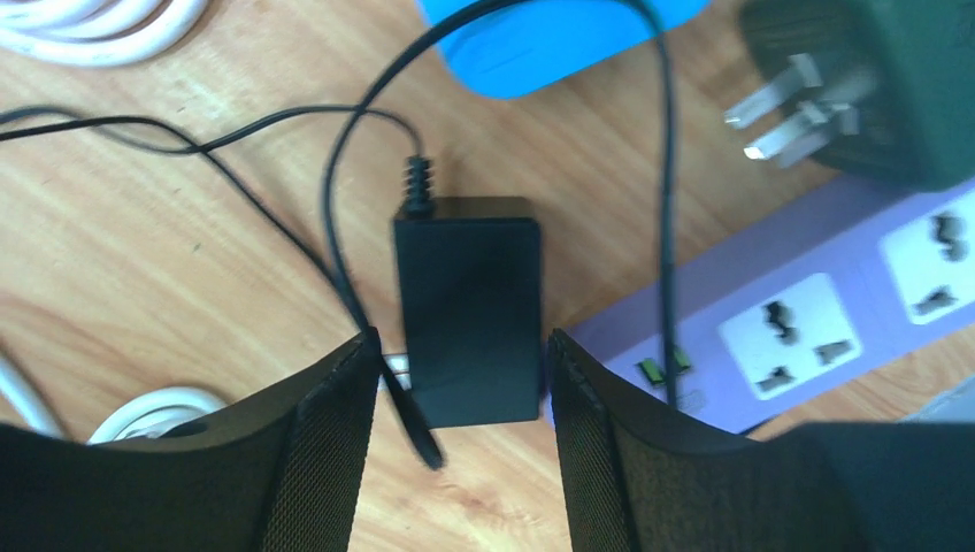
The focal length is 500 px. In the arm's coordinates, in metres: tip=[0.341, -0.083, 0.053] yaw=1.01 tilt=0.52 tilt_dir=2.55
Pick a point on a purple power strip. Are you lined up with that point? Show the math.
Purple power strip: at (854, 244)
Where the gripper would land: (463, 334)
Offset right in the picture ≈ 0.112 m
Offset up in the picture ≈ 0.030 m
Picture right, in the arm's axes = (cos(yaw), sin(yaw)) = (cos(1.01), sin(1.01)) = (0.532, 0.847)
Picture up, in the arm's axes = (-sin(yaw), cos(yaw)) = (-0.847, 0.532)
Move = offset right * picture right + offset up * picture up = 0.112 * (0.532, 0.847) + 0.030 * (-0.847, 0.532) = (0.034, 0.111) m
Target = tip + move = (0.341, -0.083) + (0.034, 0.111) = (0.375, 0.028) m
Distance to move = sqrt(0.034^2 + 0.111^2) = 0.116 m
Lined up (within 0.02 m)? 0.116 >= 0.02, so no
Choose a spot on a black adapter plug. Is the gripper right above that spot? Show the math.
Black adapter plug: at (468, 238)
Where the gripper would land: (463, 334)
Offset right in the picture ≈ 0.002 m
Offset up in the picture ≈ 0.031 m
Picture right, in the arm's axes = (cos(yaw), sin(yaw)) = (cos(1.01), sin(1.01)) = (0.532, 0.847)
Picture up, in the arm's axes = (-sin(yaw), cos(yaw)) = (-0.847, 0.532)
Move = offset right * picture right + offset up * picture up = 0.002 * (0.532, 0.847) + 0.031 * (-0.847, 0.532) = (-0.025, 0.018) m
Target = tip + move = (0.341, -0.083) + (-0.025, 0.018) = (0.316, -0.065) m
Distance to move = sqrt((-0.025)^2 + 0.018^2) = 0.031 m
Lined up (within 0.02 m)? 0.031 >= 0.02, so no
